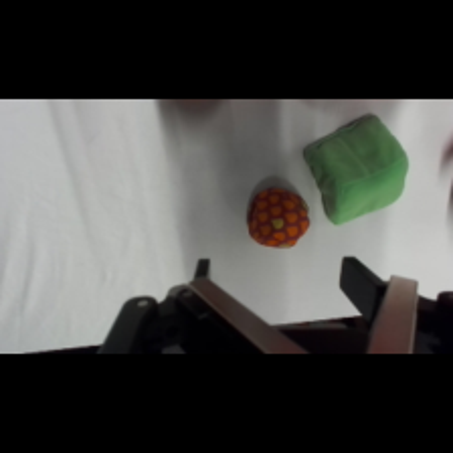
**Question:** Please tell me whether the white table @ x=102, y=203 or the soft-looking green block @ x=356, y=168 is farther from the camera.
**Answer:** The white table.

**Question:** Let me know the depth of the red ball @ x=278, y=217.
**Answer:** Approximately 24.4 centimeters.

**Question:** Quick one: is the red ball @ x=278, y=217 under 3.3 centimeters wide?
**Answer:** No.

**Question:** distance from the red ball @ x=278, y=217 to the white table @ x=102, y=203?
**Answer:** Approximately 20.4 centimeters.

